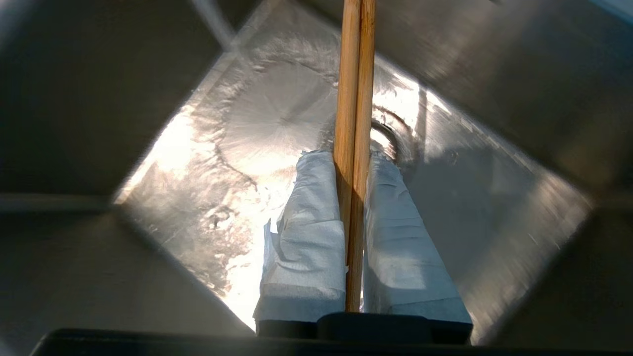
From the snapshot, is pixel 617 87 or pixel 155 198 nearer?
pixel 617 87

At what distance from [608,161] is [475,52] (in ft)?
0.544

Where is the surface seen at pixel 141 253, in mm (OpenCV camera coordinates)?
(-221, 95, 398)

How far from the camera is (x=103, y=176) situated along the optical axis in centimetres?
39.2

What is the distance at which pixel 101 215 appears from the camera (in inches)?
16.16

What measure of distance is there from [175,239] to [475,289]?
0.381 metres

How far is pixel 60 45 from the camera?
0.268 metres

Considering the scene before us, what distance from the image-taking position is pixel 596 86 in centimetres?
24.5

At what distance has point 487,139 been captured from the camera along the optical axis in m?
0.379

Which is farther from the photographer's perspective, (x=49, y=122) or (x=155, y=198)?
(x=155, y=198)

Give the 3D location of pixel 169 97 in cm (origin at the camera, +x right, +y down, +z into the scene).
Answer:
(-18.9, -10.4, 40.5)

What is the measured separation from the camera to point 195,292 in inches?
15.72

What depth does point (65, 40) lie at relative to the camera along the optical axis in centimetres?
27.0

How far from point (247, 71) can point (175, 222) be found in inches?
8.88

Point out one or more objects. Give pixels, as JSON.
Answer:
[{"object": "chopstick", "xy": [354, 98]}]

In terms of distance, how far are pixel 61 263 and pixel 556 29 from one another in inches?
18.64

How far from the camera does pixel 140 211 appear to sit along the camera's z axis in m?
0.430

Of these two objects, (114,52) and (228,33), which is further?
(228,33)
